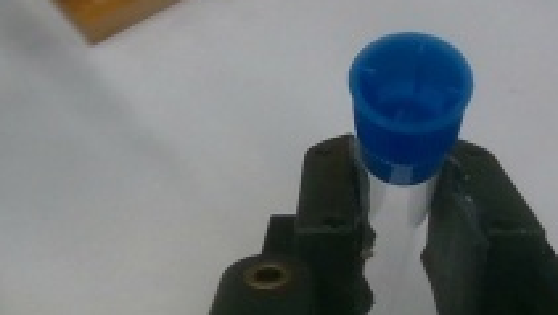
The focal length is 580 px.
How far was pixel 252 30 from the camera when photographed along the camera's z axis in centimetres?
31.1

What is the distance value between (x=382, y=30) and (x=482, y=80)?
0.199 ft

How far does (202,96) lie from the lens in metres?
0.286

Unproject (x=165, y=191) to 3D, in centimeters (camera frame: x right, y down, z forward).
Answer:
(-4.9, 1.5, 25.7)

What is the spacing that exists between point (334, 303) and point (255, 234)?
0.549 ft

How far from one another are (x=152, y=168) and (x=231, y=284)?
0.201 m

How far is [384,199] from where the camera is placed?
0.087 meters

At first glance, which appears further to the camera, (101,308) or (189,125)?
(189,125)

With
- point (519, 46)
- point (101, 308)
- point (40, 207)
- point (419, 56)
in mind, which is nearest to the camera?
point (419, 56)

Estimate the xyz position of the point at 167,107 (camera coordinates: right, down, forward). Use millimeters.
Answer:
(-53, -24, 283)

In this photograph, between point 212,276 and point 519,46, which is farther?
point 519,46

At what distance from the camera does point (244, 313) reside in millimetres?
65

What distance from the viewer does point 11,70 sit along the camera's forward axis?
0.301 metres

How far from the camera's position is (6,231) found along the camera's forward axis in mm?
249

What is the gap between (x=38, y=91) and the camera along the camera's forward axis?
0.957 feet

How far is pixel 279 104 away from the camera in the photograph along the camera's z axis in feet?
0.924

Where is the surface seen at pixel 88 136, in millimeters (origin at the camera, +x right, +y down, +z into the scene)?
(-87, -10, 276)

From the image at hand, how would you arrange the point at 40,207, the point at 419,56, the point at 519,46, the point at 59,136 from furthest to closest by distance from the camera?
the point at 519,46, the point at 59,136, the point at 40,207, the point at 419,56

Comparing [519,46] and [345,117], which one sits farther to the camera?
[519,46]

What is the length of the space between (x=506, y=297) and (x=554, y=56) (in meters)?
0.258

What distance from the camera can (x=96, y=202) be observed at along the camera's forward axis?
0.838 feet

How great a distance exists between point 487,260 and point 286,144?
19.9 cm

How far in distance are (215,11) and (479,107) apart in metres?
0.151
